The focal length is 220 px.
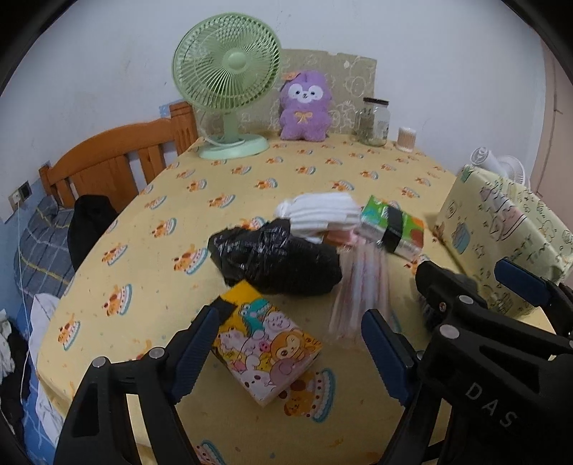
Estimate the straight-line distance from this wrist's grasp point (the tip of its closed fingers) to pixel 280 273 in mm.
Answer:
35

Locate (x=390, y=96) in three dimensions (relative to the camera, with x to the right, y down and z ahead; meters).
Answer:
(0.323, -0.491, 0.523)

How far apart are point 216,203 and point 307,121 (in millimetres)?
367

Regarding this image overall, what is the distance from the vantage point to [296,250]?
159 mm

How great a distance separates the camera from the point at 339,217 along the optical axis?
0.18 meters

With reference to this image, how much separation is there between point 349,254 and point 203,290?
0.461ft

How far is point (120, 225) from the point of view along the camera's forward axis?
257 mm

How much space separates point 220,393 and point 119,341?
0.10 m

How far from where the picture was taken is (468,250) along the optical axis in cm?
17.5

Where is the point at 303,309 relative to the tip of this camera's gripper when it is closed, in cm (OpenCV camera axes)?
(1.2, 1.1, 3.6)

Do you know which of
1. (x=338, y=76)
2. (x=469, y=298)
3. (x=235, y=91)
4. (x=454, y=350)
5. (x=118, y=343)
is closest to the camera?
(x=454, y=350)

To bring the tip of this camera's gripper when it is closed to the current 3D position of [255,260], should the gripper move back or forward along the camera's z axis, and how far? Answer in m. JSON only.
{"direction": "forward", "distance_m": 0.026}

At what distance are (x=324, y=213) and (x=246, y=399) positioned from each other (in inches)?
6.10

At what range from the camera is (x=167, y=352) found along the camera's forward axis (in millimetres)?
71

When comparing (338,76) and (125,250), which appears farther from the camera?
(338,76)

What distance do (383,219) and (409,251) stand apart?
0.04 metres

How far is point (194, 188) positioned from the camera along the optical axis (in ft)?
1.07

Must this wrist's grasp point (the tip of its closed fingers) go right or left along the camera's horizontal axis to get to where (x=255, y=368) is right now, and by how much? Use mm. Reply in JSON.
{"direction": "left", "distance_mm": 18}

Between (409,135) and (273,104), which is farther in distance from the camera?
(273,104)

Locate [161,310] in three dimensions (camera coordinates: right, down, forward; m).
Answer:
(-0.108, 0.051, 0.161)

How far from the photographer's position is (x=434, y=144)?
2.021ft

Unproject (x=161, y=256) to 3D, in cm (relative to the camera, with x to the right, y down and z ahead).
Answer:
(-13.7, 0.7, 21.0)

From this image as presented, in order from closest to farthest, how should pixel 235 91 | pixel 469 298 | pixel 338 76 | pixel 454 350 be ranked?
pixel 454 350, pixel 469 298, pixel 235 91, pixel 338 76

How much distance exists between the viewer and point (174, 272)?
0.635ft

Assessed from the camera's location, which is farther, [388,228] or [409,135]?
[409,135]

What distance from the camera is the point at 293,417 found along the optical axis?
0.344 ft

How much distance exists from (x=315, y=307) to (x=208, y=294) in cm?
9.0
